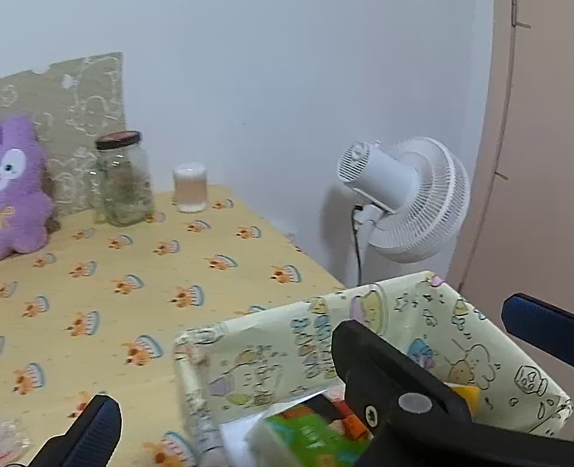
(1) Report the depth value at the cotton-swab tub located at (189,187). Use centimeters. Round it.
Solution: 56 cm
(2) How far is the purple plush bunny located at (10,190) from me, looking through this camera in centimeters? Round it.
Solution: 41 cm
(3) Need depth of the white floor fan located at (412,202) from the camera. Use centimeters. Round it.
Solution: 71 cm
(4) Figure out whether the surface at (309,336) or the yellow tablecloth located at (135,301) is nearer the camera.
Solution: the surface at (309,336)
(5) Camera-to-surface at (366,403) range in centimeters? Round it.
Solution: 8 cm
